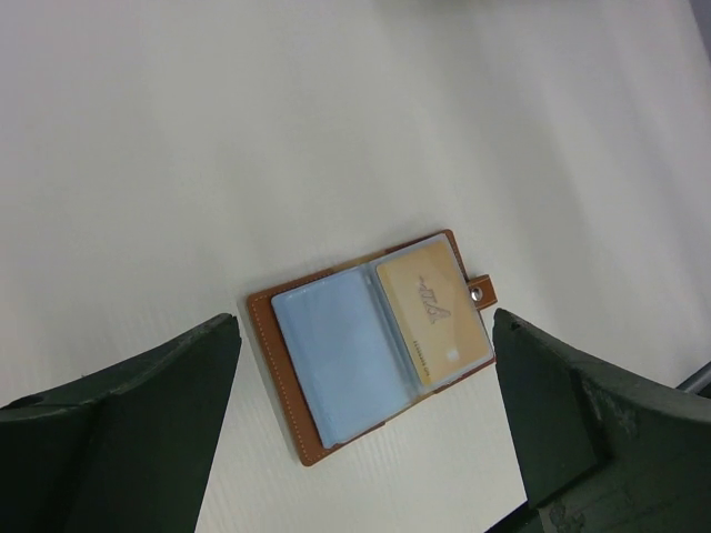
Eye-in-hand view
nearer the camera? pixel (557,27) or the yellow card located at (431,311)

yellow card located at (431,311)

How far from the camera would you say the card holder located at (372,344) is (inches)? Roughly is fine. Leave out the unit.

11

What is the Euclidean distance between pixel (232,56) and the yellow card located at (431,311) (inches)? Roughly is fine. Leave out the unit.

8

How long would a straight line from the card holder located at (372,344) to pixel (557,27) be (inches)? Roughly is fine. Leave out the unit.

14

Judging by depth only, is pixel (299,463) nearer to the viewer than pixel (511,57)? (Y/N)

Y

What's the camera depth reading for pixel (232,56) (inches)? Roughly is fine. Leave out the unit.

11

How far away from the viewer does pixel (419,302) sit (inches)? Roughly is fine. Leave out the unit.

11

